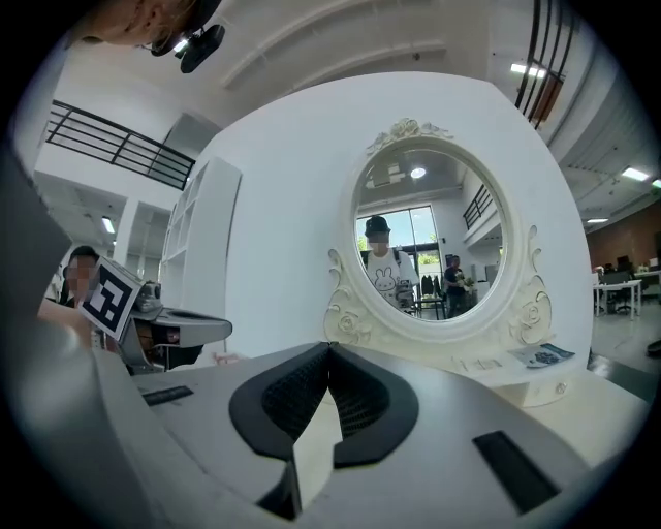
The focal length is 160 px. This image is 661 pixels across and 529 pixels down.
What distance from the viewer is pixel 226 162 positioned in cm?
83.8

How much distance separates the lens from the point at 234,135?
4.304 feet

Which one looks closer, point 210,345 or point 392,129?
point 392,129

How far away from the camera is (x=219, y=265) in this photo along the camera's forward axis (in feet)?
2.650

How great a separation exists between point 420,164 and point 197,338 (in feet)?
2.254

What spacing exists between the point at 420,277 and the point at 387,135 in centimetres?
47.8

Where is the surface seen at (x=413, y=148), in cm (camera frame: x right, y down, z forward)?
(29.1, -40.4, 43.4)

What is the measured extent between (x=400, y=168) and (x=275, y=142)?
846 millimetres

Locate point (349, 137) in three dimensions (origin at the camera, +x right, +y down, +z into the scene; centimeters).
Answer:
(8.3, -54.1, 56.2)

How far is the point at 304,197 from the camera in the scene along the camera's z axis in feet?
2.038

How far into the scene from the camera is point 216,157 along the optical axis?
30.19 inches

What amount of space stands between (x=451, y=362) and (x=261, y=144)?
4.920 feet

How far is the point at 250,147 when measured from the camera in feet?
3.287

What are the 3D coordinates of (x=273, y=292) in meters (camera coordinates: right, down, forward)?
(-0.241, 0.124, 0.628)

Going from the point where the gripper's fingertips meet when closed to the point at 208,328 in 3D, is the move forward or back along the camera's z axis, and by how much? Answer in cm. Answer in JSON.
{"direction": "forward", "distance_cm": 4.5}

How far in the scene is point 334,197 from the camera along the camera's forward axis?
1.805 ft

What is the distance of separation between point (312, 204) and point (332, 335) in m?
0.483

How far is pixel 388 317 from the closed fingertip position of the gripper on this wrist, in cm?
31.9

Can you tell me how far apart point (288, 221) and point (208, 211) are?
561mm

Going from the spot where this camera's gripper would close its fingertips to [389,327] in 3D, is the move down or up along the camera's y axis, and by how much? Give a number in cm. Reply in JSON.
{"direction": "down", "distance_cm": 10.9}

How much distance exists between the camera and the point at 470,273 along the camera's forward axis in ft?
1.094

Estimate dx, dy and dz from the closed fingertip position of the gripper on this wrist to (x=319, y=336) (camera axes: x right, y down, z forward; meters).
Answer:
(-0.029, 0.194, 0.394)

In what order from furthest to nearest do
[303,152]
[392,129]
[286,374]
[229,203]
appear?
[229,203]
[303,152]
[392,129]
[286,374]

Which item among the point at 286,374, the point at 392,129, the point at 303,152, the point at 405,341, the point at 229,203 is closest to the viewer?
the point at 286,374

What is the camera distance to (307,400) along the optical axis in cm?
7.7

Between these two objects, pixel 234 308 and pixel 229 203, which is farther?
pixel 229 203

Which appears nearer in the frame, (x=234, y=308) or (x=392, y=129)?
(x=392, y=129)
